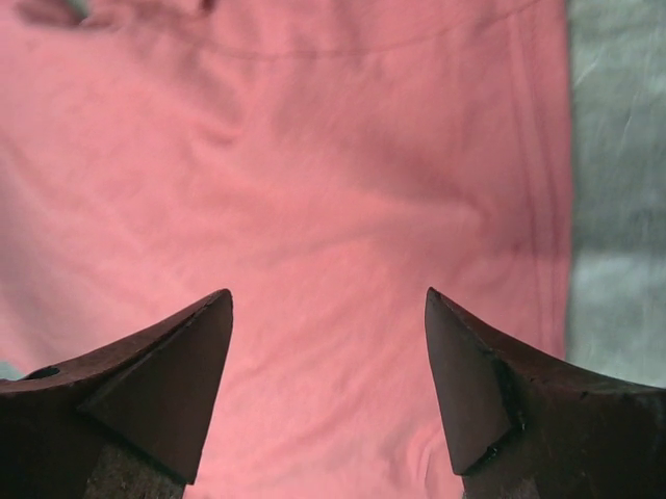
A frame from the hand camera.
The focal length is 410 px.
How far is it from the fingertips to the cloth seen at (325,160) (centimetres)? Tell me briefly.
It measures 7.2 cm.

